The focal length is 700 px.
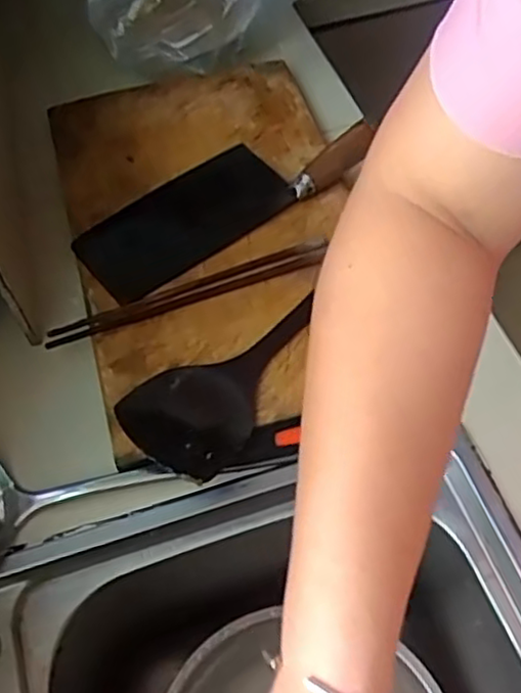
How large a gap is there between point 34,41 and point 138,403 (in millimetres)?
488

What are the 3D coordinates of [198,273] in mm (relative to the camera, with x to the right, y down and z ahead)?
(-53, -62, 598)

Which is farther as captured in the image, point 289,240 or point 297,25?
point 297,25

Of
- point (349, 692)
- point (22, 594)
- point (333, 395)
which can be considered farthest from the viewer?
point (22, 594)

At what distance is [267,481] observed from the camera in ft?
1.702

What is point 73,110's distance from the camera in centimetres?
70.3

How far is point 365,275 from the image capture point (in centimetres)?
29.4

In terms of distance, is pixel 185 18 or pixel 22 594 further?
pixel 185 18

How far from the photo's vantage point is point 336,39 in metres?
0.915

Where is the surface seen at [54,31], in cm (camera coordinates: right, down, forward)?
(-23.3, -35.7, 79.4)

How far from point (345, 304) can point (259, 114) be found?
0.456 metres

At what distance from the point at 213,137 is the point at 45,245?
198 millimetres

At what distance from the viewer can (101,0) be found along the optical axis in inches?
30.87

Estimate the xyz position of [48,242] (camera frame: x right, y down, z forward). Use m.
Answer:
(-0.213, -0.104, 0.699)

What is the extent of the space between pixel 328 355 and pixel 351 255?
0.045 m

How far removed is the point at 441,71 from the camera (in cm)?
27.7

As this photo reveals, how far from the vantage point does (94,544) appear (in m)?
0.496

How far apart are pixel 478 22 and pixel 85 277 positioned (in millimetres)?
417

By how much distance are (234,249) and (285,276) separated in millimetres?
53

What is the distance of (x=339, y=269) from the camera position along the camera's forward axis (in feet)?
1.009

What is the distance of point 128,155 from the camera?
68.3 cm

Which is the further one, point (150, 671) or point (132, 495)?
point (150, 671)

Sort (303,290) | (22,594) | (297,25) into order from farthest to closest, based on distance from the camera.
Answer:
(297,25) → (303,290) → (22,594)
